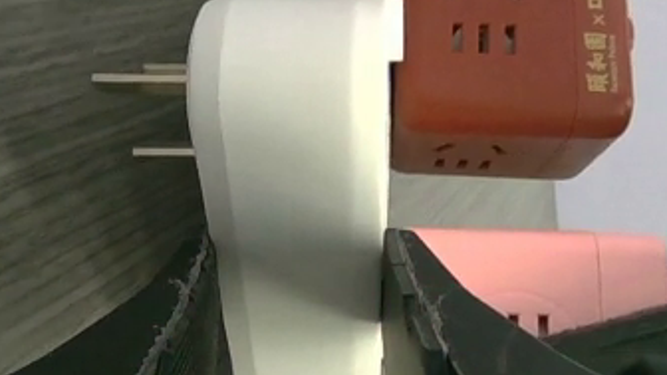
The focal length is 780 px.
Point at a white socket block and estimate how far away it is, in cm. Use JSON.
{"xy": [294, 46], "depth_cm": 11.7}
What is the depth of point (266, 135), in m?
0.120
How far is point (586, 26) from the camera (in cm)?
18.3
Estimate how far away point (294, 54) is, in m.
0.116
